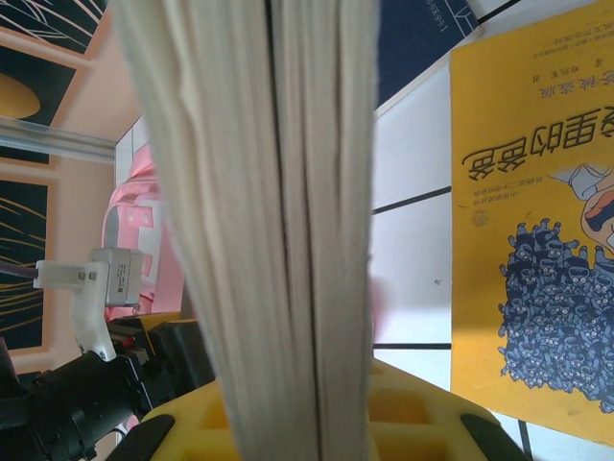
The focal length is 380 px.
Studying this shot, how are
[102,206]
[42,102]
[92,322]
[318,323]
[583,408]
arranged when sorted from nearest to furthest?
1. [318,323]
2. [583,408]
3. [92,322]
4. [42,102]
5. [102,206]

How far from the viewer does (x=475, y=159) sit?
0.22m

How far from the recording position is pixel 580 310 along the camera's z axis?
180mm

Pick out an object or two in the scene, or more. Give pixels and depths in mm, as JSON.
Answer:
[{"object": "yellow book", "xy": [537, 240], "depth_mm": 195}]

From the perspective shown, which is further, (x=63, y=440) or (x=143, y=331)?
(x=143, y=331)

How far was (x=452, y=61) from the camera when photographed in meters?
0.23

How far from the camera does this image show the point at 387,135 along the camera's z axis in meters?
0.29

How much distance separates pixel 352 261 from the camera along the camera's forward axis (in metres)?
0.05

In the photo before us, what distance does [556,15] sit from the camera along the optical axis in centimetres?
19.4

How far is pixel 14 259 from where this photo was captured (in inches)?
26.90

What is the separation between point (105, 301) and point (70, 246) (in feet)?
1.93

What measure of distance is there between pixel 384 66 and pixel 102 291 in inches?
10.15

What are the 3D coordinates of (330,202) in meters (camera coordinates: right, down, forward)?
(0.003, -0.004, 0.048)

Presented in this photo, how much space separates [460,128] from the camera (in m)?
0.23

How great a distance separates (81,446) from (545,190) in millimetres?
310

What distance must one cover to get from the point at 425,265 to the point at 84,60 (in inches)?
23.09

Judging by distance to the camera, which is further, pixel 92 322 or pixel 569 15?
pixel 92 322

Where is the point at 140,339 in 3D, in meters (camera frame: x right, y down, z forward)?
(-0.121, 0.076, 0.273)
